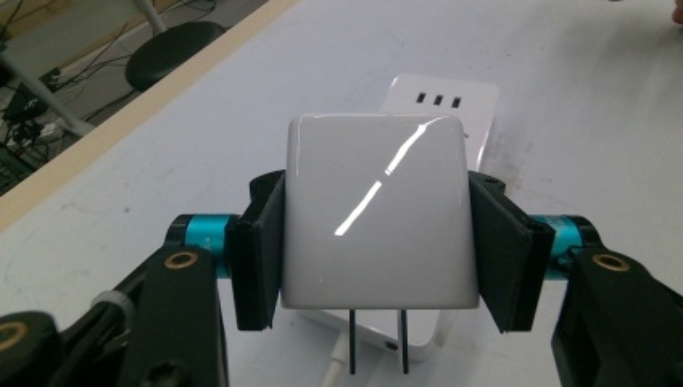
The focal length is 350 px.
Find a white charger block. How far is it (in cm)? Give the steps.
Position in the image: (380, 244)
Opposite edges: (380, 115), (380, 308)
Size in pixels = 308 - 115 = 193 px
Physical size ≈ 5.2 cm
Distance from the camera = focal length · physical size / size in pixels = 350 · 5.2 / 193 = 9.4 cm
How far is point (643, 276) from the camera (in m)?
0.066
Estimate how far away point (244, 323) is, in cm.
7.9
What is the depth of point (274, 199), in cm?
8.8
